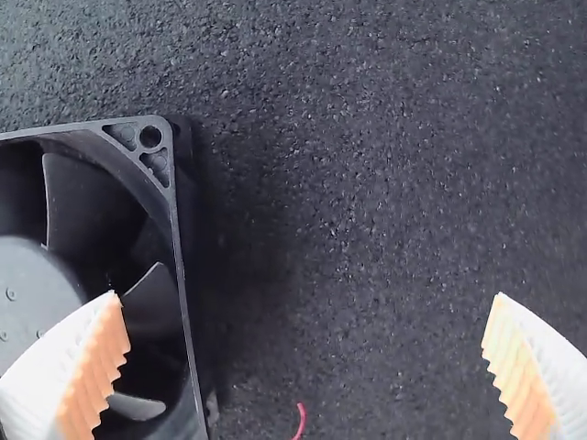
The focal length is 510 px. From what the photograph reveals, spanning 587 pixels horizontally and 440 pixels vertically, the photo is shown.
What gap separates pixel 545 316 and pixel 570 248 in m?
0.025

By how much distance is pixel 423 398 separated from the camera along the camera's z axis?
15.3cm

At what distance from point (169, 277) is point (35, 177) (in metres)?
0.042

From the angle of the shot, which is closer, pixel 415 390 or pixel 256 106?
pixel 256 106

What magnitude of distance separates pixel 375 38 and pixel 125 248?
0.085 meters

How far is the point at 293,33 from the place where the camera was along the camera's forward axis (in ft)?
0.413

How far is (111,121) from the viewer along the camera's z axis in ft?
0.315

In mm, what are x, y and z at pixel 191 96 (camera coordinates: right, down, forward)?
(-29, -36, 127)

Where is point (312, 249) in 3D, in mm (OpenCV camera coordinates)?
(3, 5, 139)

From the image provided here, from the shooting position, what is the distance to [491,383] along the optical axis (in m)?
0.155

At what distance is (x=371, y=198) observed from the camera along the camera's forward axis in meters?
0.137

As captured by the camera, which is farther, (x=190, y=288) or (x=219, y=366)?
(x=219, y=366)

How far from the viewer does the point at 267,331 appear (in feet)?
0.469

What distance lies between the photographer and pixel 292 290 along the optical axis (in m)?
0.141

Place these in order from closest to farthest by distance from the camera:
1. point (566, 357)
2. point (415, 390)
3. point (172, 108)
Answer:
point (566, 357), point (172, 108), point (415, 390)

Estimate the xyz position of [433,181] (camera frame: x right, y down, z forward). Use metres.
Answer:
(0.037, -0.014, 0.138)

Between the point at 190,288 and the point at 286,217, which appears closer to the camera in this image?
the point at 190,288

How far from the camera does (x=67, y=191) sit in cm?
10.3

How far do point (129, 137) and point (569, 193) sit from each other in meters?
0.130

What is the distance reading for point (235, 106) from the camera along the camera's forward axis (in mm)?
129

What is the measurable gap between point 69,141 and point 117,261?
1.27 inches

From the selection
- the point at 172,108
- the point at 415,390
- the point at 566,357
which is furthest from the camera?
the point at 415,390

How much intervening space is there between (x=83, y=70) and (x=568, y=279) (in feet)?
0.543
